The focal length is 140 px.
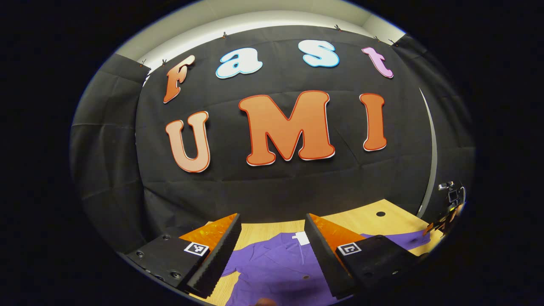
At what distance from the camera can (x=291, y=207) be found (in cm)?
64.7

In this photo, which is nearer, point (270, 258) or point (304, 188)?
point (270, 258)

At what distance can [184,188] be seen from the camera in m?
0.638

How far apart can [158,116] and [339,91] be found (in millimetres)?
984

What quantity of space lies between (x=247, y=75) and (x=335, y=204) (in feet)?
2.836

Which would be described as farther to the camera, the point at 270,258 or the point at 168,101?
the point at 168,101

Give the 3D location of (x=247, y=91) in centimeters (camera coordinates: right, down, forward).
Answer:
(-10.9, -32.6, 52.9)

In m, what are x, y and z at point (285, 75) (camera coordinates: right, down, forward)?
(0.060, -0.408, 0.503)

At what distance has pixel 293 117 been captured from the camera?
1.719 ft

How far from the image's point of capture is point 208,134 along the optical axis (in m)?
0.574

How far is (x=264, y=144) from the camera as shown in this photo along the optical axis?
559mm

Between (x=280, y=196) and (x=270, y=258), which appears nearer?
(x=270, y=258)

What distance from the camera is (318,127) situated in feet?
1.734

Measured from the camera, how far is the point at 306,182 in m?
0.611

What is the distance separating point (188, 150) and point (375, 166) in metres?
0.953

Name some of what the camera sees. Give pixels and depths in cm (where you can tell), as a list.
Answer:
- wooden table (365,219): 53.5 cm
- purple ribbed garment (276,265)

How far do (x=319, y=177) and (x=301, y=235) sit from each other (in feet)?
1.120

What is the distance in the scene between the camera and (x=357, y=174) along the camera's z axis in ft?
1.816
